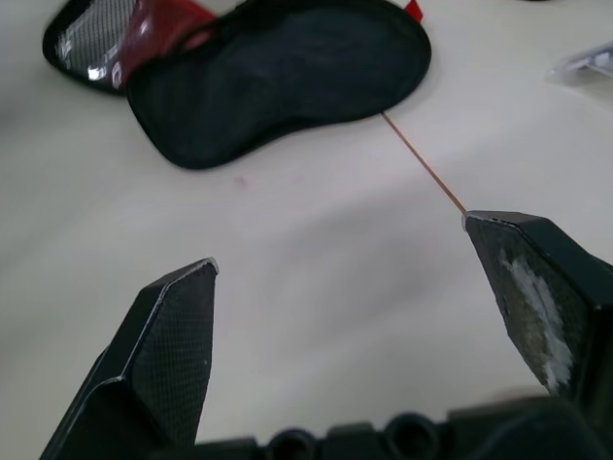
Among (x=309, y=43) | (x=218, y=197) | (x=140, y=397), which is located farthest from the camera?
(x=309, y=43)

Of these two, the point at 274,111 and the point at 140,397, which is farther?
the point at 274,111

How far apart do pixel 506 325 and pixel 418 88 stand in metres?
0.282

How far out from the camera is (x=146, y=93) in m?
0.297

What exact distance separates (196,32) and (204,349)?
32.9 cm

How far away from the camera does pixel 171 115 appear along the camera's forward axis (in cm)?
28.9

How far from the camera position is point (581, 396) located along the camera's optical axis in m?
0.063

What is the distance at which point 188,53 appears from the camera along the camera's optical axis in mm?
324

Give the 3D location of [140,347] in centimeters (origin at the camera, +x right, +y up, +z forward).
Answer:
(-2.8, -2.0, 6.3)

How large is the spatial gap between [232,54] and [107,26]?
0.376 ft

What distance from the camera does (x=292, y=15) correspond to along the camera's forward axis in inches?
14.11

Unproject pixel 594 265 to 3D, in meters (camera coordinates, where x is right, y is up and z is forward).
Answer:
(0.048, -0.006, 0.064)

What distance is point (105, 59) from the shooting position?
0.312m

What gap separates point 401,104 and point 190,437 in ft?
0.978

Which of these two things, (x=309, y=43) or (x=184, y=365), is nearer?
(x=184, y=365)

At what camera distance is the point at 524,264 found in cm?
7.4

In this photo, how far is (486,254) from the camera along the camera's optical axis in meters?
0.091

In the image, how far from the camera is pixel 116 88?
298 mm

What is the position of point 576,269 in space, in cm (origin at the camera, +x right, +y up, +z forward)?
(4.5, -0.7, 6.4)

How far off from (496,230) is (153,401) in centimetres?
7.6

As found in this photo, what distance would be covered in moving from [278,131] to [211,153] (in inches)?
2.14

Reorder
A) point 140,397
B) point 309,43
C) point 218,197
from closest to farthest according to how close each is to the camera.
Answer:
point 140,397, point 218,197, point 309,43

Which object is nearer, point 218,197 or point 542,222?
point 542,222
